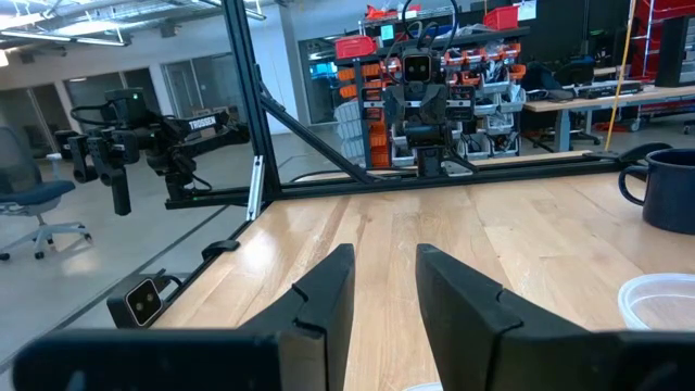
### hey which is further back, the spot at pixel 57,21 or the spot at pixel 606,96
The spot at pixel 57,21.

### I want to know how far the spot at pixel 90,86 is from the camera. A rough figure will do. Say it as you would aloud.
Sixteen feet.

### What's the camera's distance to the spot at pixel 490,93? A rough figure will do. Say it as you would aloud.
Seven feet.

